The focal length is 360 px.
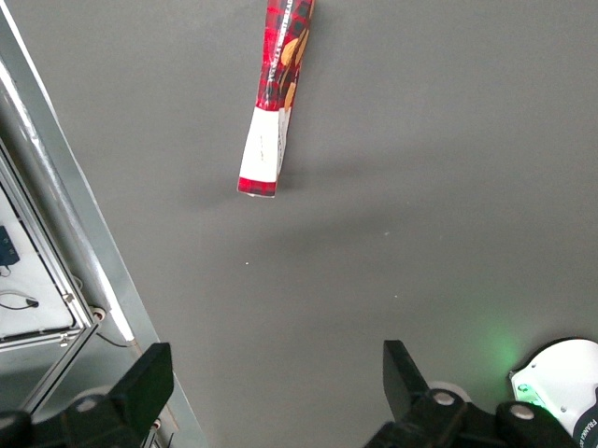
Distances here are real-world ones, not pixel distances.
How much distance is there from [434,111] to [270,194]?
0.24 m

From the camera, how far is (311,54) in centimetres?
43.1

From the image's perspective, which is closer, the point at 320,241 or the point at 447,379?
the point at 320,241

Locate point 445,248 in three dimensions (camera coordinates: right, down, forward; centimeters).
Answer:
(21.6, 3.0, 54.5)

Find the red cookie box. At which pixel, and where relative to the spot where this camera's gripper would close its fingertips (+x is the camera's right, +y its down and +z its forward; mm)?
(276,103), offset (-13, -175, 190)

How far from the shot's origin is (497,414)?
98mm

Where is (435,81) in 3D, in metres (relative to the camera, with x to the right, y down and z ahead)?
(0.167, -0.183, 0.449)

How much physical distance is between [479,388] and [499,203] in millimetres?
369

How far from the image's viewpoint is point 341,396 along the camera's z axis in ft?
2.17

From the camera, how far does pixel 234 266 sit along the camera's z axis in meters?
0.54

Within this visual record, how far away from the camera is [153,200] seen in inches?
19.60

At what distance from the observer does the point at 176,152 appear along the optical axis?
47.3 cm

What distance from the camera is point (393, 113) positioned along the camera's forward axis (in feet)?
1.52

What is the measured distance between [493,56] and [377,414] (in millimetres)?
622

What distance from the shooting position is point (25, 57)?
424 millimetres

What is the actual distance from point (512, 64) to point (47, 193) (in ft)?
4.76

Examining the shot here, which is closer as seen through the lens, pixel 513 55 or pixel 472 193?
pixel 513 55

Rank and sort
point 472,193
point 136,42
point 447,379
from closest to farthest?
1. point 136,42
2. point 472,193
3. point 447,379

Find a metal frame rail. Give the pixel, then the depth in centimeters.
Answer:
(65,234), 136.2 centimeters
